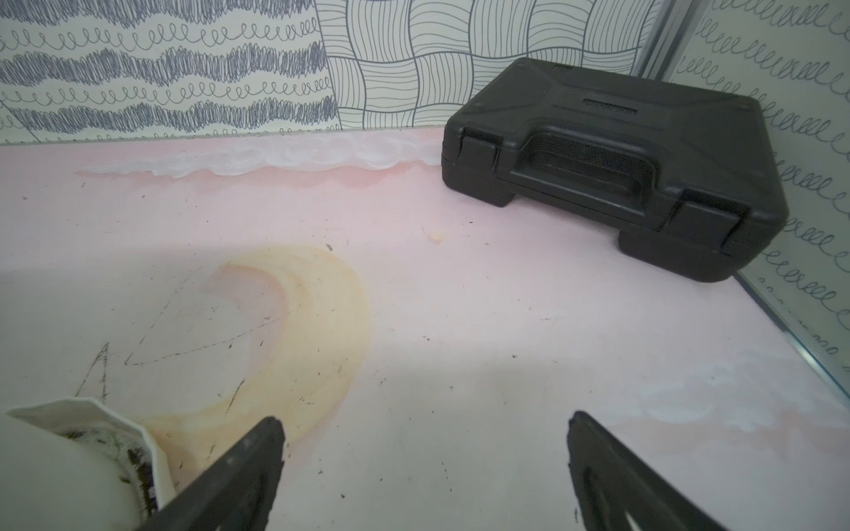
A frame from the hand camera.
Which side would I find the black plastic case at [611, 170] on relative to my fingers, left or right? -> I'm going with right.
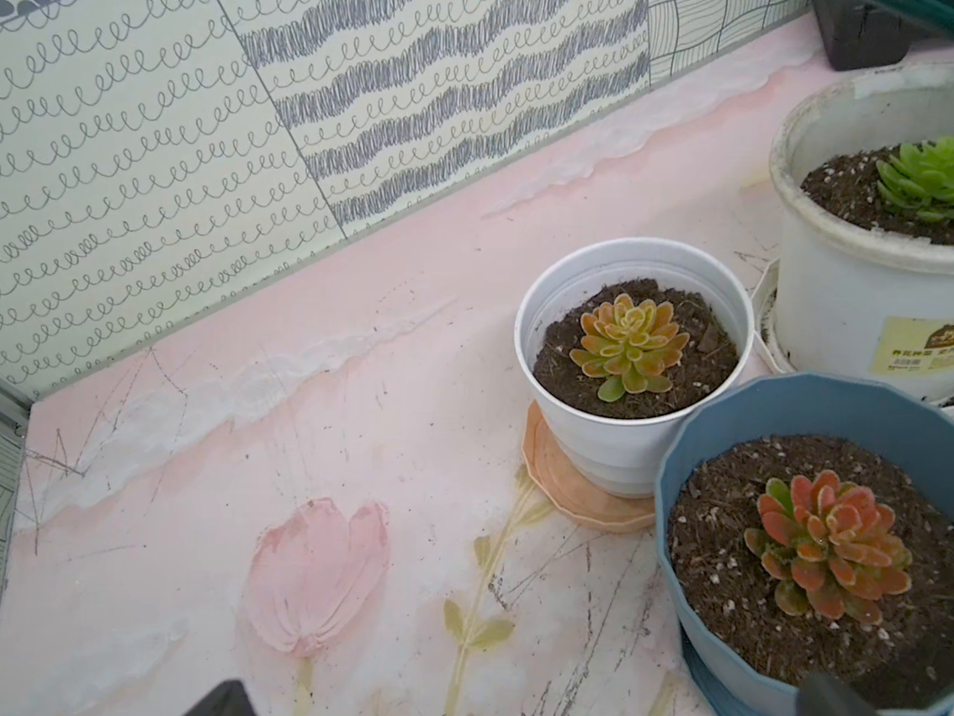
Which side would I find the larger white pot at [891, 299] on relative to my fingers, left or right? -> I'm going with right.
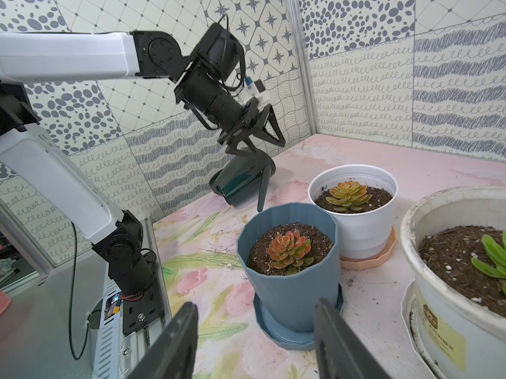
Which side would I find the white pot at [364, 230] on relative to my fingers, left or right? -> I'm going with right.
